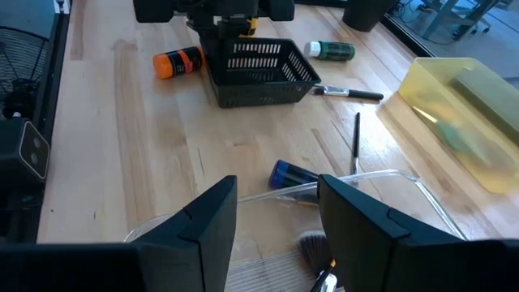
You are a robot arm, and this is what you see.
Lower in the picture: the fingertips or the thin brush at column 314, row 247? The thin brush at column 314, row 247
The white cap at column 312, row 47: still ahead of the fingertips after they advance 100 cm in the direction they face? No
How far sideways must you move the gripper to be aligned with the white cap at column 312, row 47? 9.0 cm to the right
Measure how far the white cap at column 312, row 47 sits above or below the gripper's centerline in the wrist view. 5.5 cm up
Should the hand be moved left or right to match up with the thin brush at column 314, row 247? Right
